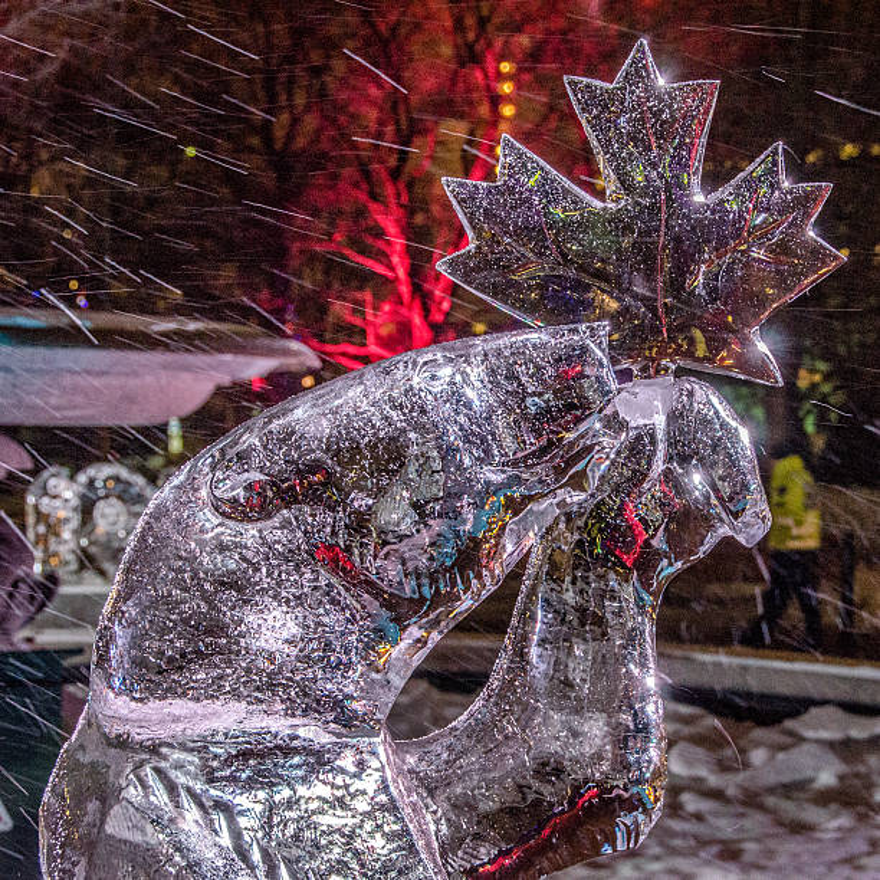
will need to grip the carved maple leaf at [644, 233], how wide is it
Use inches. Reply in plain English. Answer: The span of the carved maple leaf at [644, 233] from edge to edge is 14.4 in.
